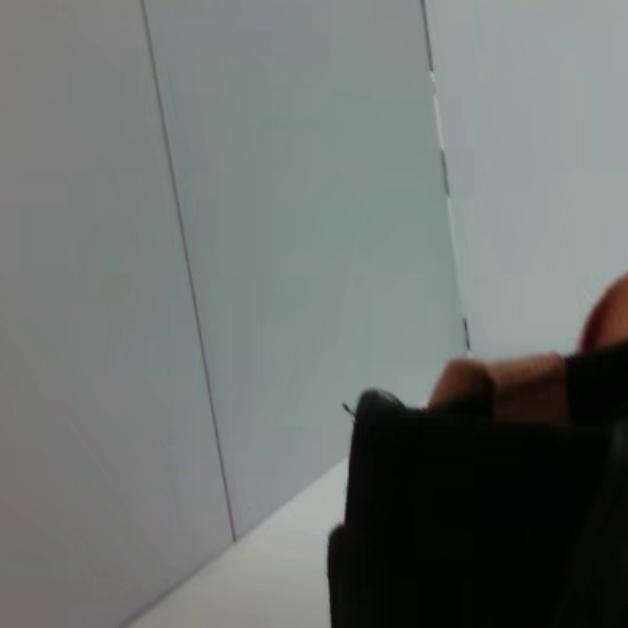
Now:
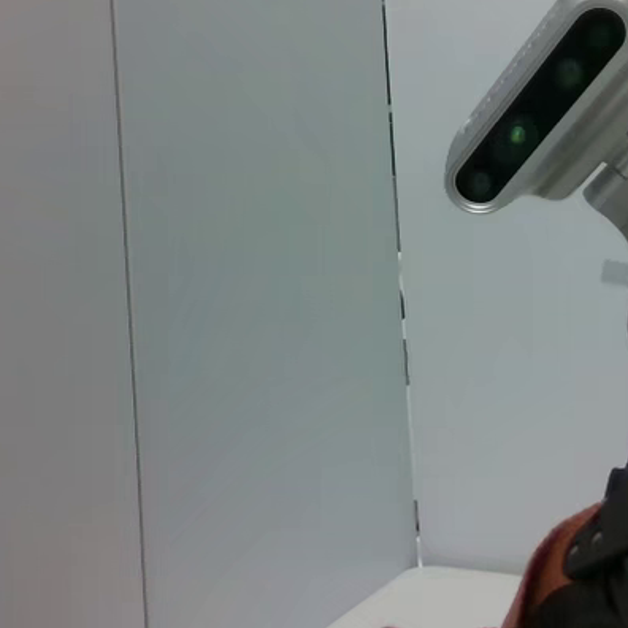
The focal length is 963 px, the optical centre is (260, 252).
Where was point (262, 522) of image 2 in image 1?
[315, 325]
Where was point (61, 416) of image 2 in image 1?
[112, 234]
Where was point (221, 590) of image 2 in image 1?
[282, 389]
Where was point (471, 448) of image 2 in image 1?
[515, 241]
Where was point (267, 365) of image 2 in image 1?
[307, 175]
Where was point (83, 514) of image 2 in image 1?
[144, 325]
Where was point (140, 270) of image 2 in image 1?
[171, 86]
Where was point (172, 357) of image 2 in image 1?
[212, 172]
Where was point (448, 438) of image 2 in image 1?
[491, 234]
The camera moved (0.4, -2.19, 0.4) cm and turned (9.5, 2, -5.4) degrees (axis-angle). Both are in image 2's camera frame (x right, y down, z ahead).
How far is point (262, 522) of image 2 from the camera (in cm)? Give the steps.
Same point in image 1: (315, 325)
Lens distortion: small
Without the rotation = (315, 325) rotated by (-9.5, -2, 5.4) degrees = (267, 492)
Shift in y = 492 - 522 = -30 px
Pixels from centre = 492 - 252 = 240 px
Depth = (focal length * move down - pixels from centre * move ahead) / shift = (963 * (-2.19) - 240 * 0.4) / (-30) = (-2108.97 - 96) / (-30) = -2204.97 / (-30) = 73.5 cm
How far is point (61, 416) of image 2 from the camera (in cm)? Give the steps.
Same point in image 1: (112, 234)
Lens distortion: small
Without the rotation = (112, 234) rotated by (-9.5, -2, 5.4) degrees = (71, 379)
Shift in y = 379 - 416 = -37 px
Pixels from centre = 379 - 252 = 127 px
Depth = (focal length * move down - pixels from centre * move ahead) / shift = (963 * (-2.19) - 127 * 0.4) / (-37) = (-2108.97 - 50.8) / (-37) = -2159.77 / (-37) = 58.4 cm
